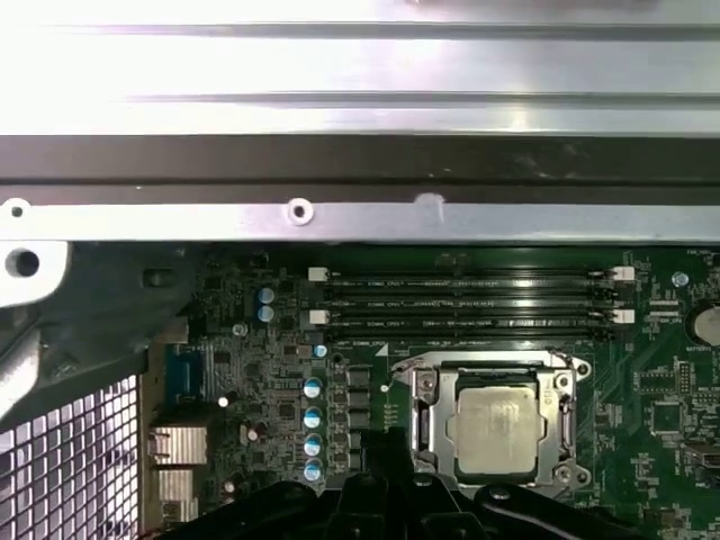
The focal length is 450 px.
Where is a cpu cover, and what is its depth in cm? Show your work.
Location: (559, 428)
Edges: (408, 423), (575, 423)
Size in the image = 575 − 408 = 167 px
True size ≈ 8.4 cm
Depth = focal length × true size ÷ size in the image = 450 × 8.4 ÷ 167 = 22.6 cm
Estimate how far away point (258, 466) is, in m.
0.226
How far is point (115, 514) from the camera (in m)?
0.171
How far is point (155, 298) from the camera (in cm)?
15.0
